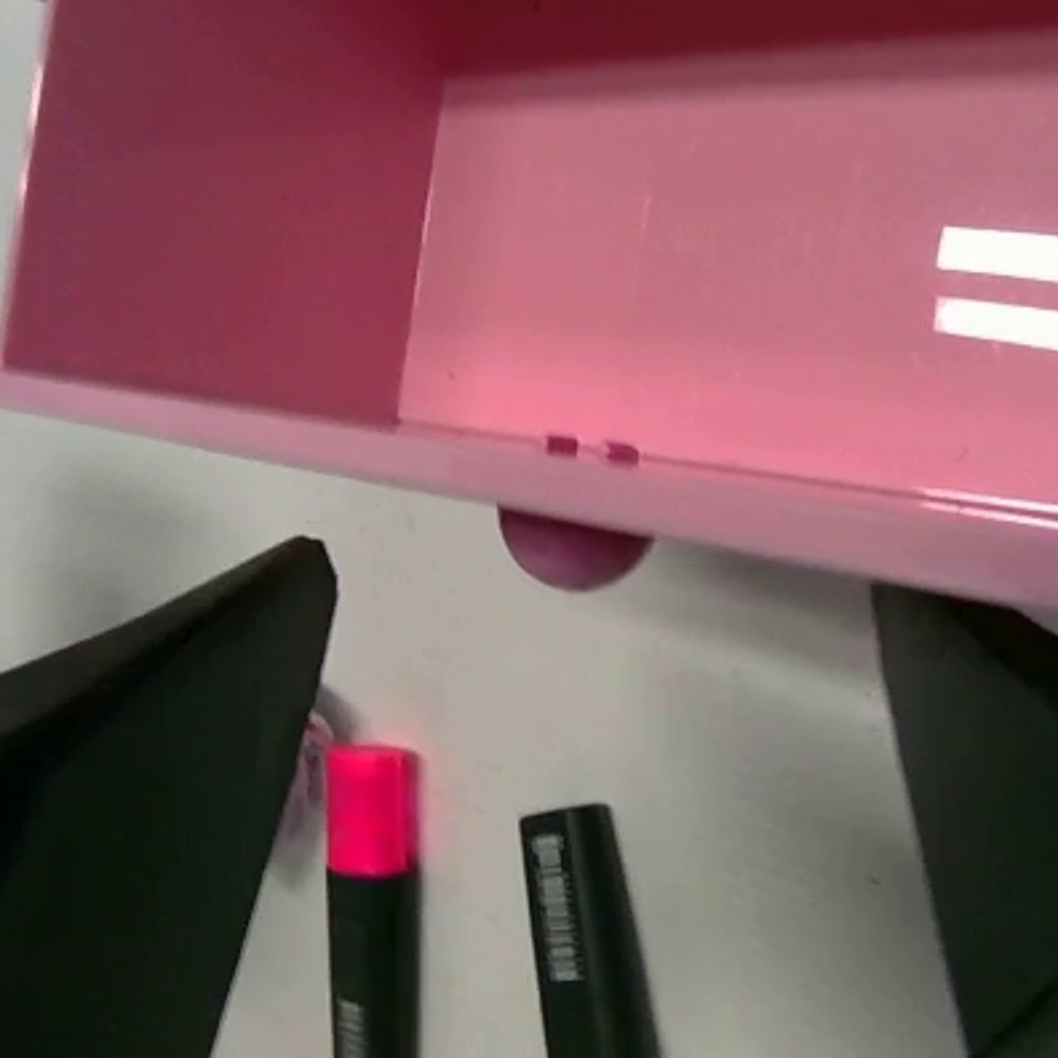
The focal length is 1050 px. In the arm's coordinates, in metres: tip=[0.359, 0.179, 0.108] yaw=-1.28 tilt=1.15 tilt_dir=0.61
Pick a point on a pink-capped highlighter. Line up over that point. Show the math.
Pink-capped highlighter: at (370, 784)
Where the gripper would land: (869, 587)
Gap right in the picture ≈ -0.142 m
Gap up in the picture ≈ -0.052 m
Picture right, in the arm's axes = (cos(yaw), sin(yaw)) = (cos(-1.28), sin(-1.28)) = (0.287, -0.958)
Picture up, in the arm's axes = (-sin(yaw), cos(yaw)) = (0.958, 0.287)
Move = gap right × picture right + gap up × picture up = -0.142 × (0.287, -0.958) + (-0.052) × (0.958, 0.287) = (-0.091, 0.121) m
Goal = tip + move = (0.359, 0.179) + (-0.091, 0.121) = (0.268, 0.300) m
Distance to move = √((-0.091)² + 0.121²) = 0.151 m
Lined up before the move (within 0.02 m)? 0.151 ≥ 0.02, so no
